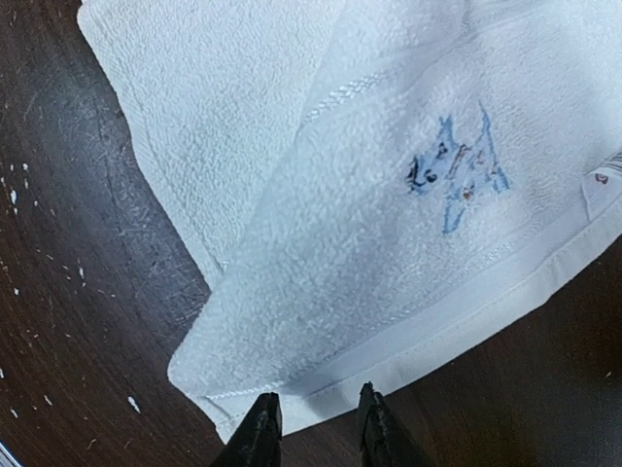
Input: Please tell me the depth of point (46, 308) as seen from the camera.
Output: 0.108 m.
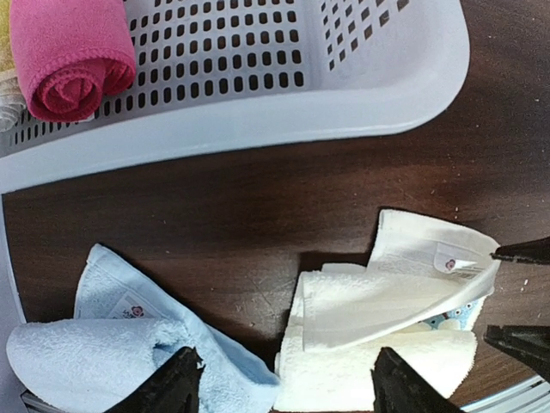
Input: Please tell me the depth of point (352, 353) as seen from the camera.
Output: 0.159 m.
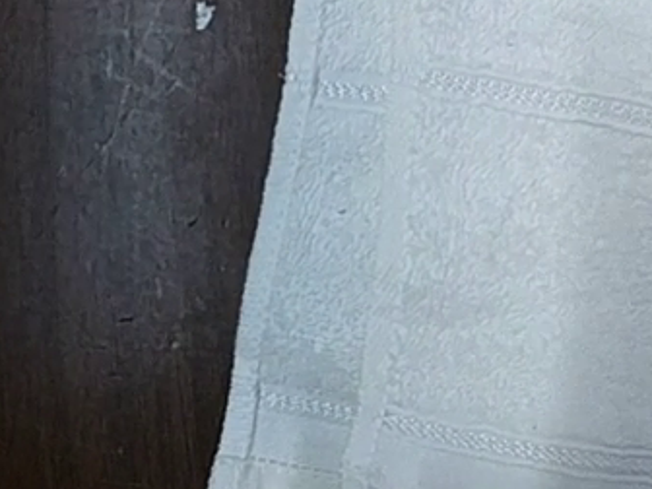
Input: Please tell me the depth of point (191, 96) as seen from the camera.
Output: 0.140 m.
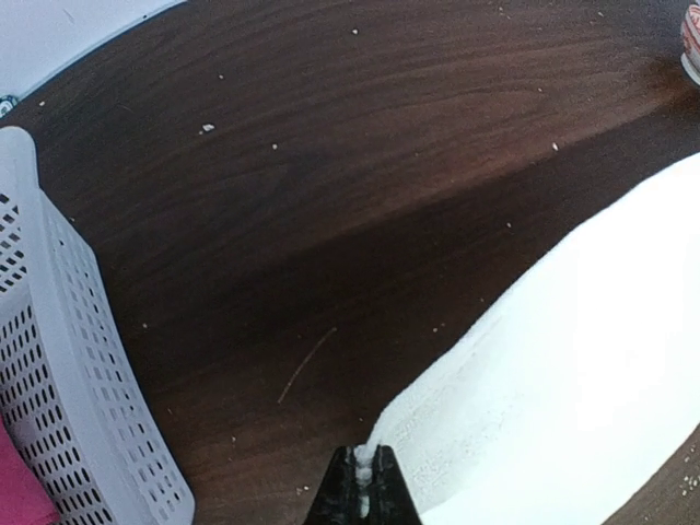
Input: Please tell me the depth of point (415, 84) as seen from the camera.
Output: 0.242 m.
